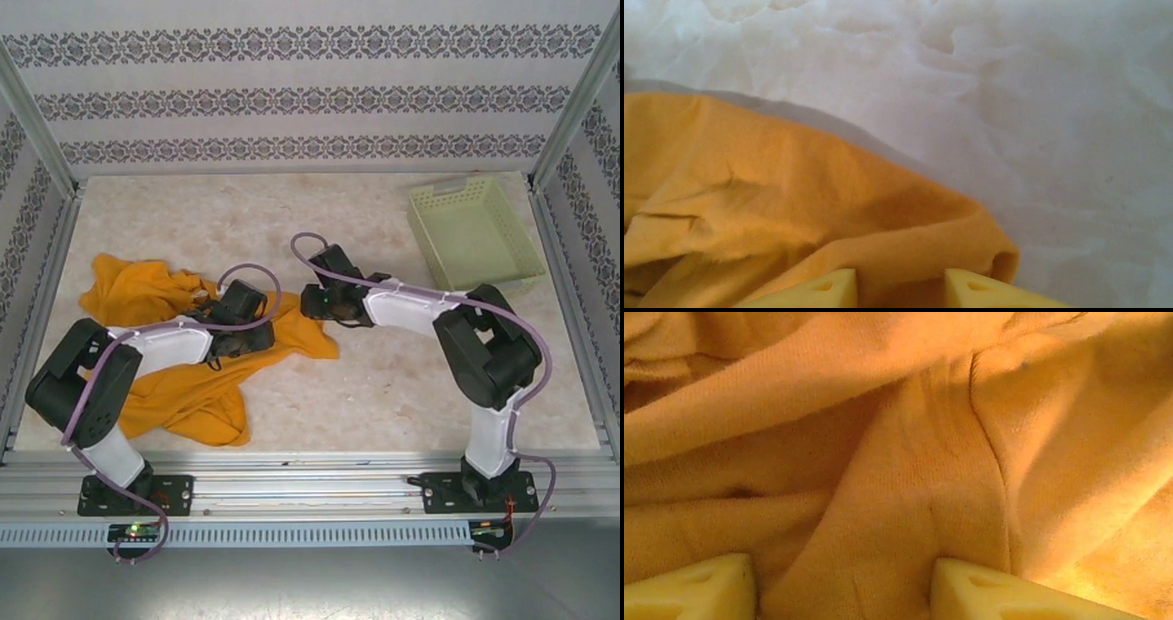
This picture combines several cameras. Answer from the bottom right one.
Report fingertip-to-t-shirt near (x=821, y=340) range. Give it in mm. Number only.
Answer:
49
